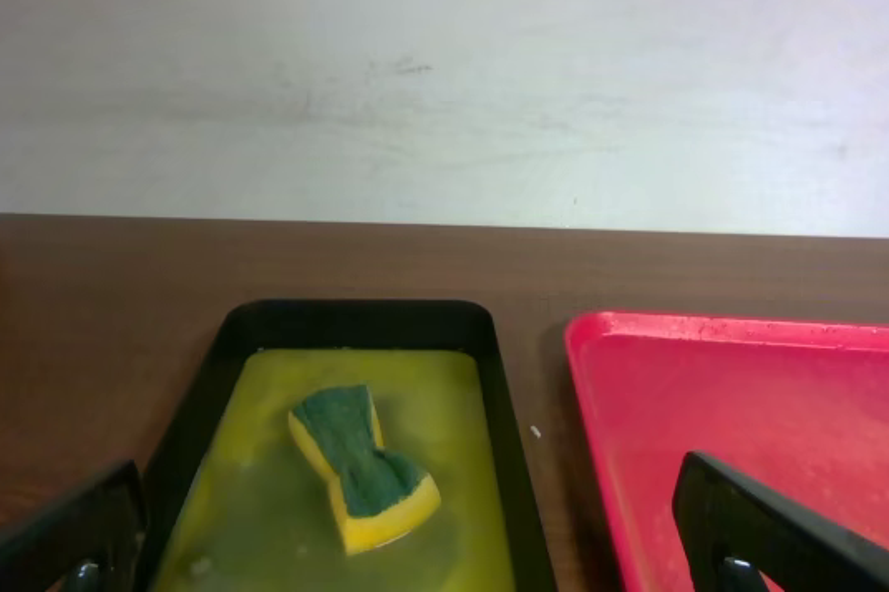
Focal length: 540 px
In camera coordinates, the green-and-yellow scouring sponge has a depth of 25.9 cm.
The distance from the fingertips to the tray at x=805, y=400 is 38.3 cm.
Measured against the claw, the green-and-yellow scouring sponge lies left.
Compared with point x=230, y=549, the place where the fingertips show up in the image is higher.
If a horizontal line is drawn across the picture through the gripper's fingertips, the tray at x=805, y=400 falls above it.
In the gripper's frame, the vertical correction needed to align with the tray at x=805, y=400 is 15.4 cm down.
